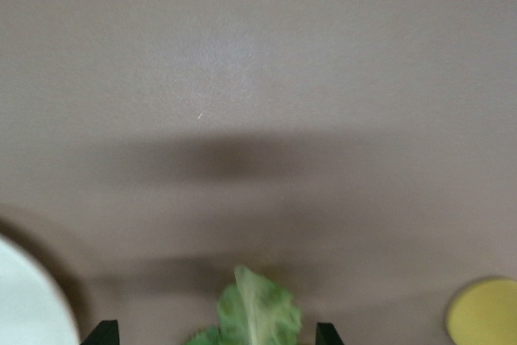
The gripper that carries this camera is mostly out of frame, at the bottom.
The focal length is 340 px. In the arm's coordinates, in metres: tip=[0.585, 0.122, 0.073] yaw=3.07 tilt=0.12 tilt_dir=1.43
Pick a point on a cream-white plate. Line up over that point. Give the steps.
Cream-white plate: pixel (19, 317)
Where the gripper would land: (227, 266)
Gap right in the image: about -0.155 m
Gap up in the image: about -0.038 m
Image right, in the arm's axes = (cos(yaw), sin(yaw)) = (cos(3.07), sin(3.07)) = (-0.997, 0.072)
Image up, in the arm's axes = (-sin(yaw), cos(yaw)) = (-0.072, -0.997)
Move = gap right * image right + gap up * image up = -0.155 * (-0.997, 0.072) + (-0.038) * (-0.072, -0.997) = (0.157, 0.027) m
Goal = tip + move = (0.585, 0.122) + (0.157, 0.027) = (0.742, 0.149) m
Length of the move = sqrt(0.157^2 + 0.027^2) = 0.159 m
Lined up already (within 0.02 m)? 0.159 >= 0.02, so no
